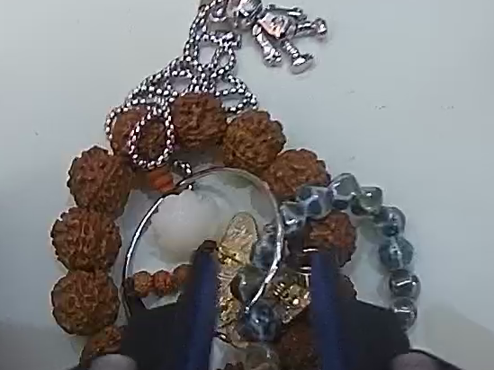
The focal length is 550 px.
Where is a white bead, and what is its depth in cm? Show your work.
Location: (186, 217)
Edges: (152, 236), (219, 214)
Size in the image = sqrt((219 - 152)^2 + (236 - 214)^2) = 71 px
True size ≈ 2.0 cm
Distance from the camera = focal length * true size / size in the image = 550 * 2.0 / 71 = 15.5 cm
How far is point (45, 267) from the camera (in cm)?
14.9
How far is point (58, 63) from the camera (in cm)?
18.4
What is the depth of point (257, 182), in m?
0.154
